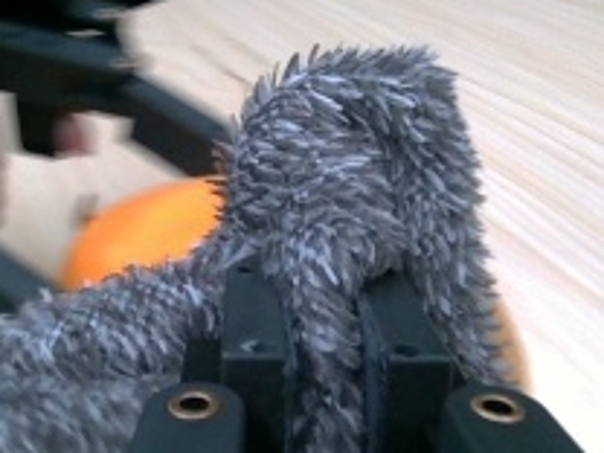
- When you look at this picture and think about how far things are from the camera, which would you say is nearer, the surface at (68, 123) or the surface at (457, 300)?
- The surface at (457, 300), it seems.
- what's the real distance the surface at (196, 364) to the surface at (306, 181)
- Approximately 0.031 m.
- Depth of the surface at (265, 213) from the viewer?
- 0.094 m or so.
